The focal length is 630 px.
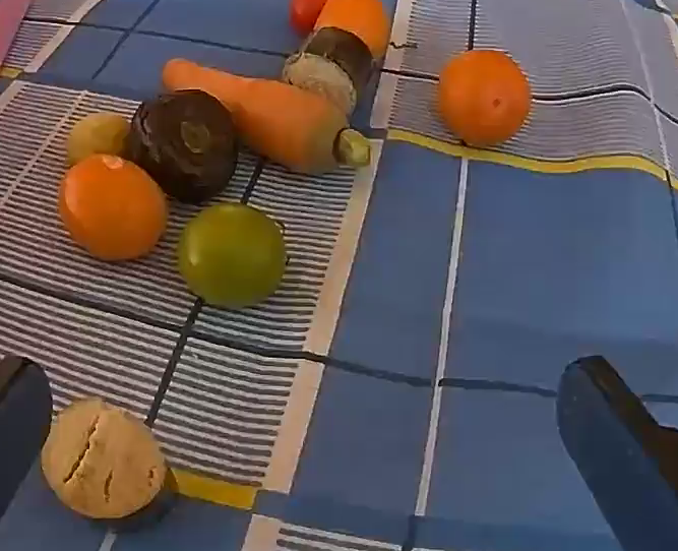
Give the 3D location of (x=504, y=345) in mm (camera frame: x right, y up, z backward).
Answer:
(52, -23, -191)

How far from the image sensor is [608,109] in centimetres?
25.4

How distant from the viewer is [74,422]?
0.474 feet

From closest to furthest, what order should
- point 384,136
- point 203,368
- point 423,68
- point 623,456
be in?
1. point 623,456
2. point 203,368
3. point 384,136
4. point 423,68

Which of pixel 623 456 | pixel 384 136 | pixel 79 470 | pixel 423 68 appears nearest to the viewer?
pixel 623 456

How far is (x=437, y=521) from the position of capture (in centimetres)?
15.5

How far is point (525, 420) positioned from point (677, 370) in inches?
2.27

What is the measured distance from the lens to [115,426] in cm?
14.5

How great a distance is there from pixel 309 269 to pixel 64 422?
0.094 meters

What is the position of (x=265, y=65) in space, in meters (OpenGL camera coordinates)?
(-0.034, 0.097, -0.277)

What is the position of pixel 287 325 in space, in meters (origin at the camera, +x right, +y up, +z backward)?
(-0.016, -0.016, -0.192)

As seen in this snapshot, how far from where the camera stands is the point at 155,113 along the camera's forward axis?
208 millimetres

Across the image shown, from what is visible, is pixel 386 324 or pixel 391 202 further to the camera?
pixel 391 202

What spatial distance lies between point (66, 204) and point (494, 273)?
0.475 ft

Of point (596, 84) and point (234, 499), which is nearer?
point (234, 499)

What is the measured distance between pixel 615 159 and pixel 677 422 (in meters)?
0.118

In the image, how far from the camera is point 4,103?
0.821ft

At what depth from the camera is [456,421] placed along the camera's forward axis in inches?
6.84

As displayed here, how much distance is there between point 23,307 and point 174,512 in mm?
87

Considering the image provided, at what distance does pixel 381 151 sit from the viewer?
244 mm

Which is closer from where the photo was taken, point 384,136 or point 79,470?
point 79,470

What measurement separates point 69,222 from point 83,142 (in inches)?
1.49

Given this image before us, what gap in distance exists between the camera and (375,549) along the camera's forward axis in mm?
150
